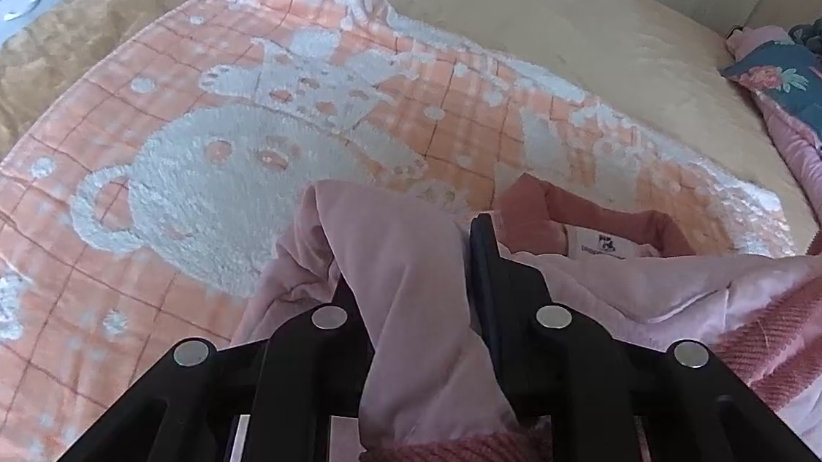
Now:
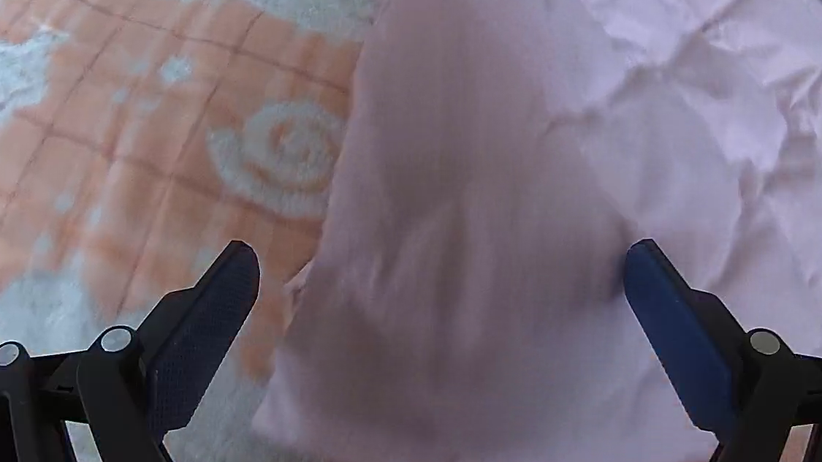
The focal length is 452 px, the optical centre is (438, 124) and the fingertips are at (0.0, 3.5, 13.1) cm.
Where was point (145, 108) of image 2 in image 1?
[95, 356]
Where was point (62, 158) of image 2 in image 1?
[41, 387]
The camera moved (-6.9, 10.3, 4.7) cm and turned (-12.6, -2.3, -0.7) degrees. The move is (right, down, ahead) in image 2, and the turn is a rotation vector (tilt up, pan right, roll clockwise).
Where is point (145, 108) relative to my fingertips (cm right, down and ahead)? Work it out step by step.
Same point in image 1: (95, 356)
Lens distortion: too large to triangulate
Depth ≈ 17.8 cm
Right of the camera ≈ -13.7 cm
Down from the camera ≈ -0.7 cm
From the fingertips = (right, down, depth) − fingertips = (-13.7, -0.7, 17.8) − (0.0, 3.5, 13.1) = (-13.7, -4.2, 4.7) cm
Would closing now pinch that exact spot? no
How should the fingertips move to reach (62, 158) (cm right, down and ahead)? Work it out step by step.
Same point in image 1: (41, 387)
Lens distortion: too large to triangulate
Depth ≈ 14.7 cm
Right of the camera ≈ -16.6 cm
Down from the camera ≈ 1.5 cm
From the fingertips = (right, down, depth) − fingertips = (-16.6, 1.5, 14.7) − (0.0, 3.5, 13.1) = (-16.6, -2.0, 1.6) cm
Would closing now pinch that exact spot? no
